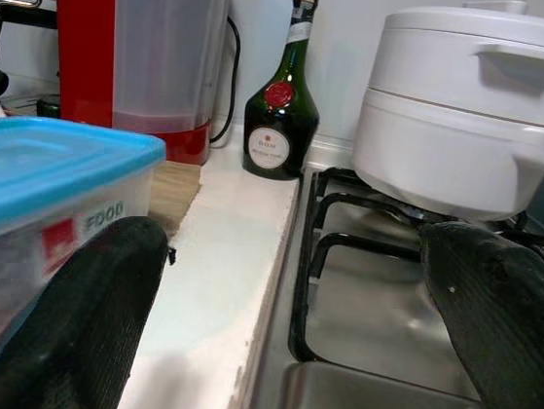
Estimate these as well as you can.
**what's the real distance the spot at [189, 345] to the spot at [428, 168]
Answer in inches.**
9.9 in

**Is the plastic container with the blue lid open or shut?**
It is shut, with its lid on.

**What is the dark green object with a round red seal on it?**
It is a glass bottle.

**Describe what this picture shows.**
A kitchen counter next to a gas stove, with a dark green bottle, a plastic container with a blue lid, a red appliance with a clear tank and a white pot on the stove, seen between two dark gripper fingers.

